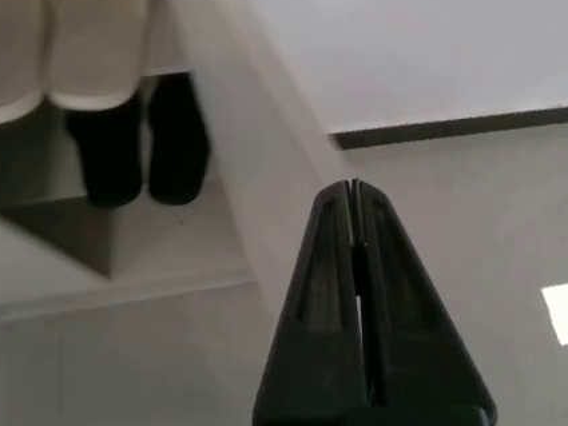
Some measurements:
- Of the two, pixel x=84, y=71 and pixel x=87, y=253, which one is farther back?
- pixel x=87, y=253
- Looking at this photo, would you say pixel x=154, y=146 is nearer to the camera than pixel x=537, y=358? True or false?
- true
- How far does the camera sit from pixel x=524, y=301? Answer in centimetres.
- around 87.9 centimeters
